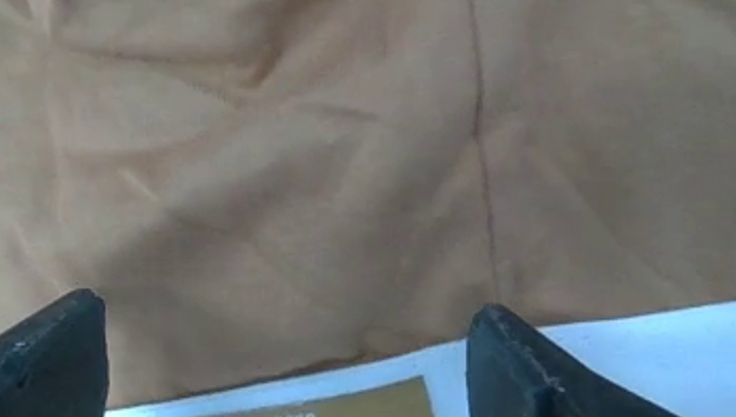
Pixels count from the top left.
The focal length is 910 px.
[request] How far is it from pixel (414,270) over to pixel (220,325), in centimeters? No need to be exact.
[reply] The distance is about 4 cm.
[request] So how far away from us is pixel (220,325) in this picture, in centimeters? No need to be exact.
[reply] 16 cm from the camera.
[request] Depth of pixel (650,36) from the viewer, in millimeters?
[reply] Depth: 143 mm.
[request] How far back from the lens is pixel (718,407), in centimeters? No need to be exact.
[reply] Its depth is about 16 cm.
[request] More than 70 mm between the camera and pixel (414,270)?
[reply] Yes.
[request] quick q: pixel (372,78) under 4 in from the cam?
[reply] No.
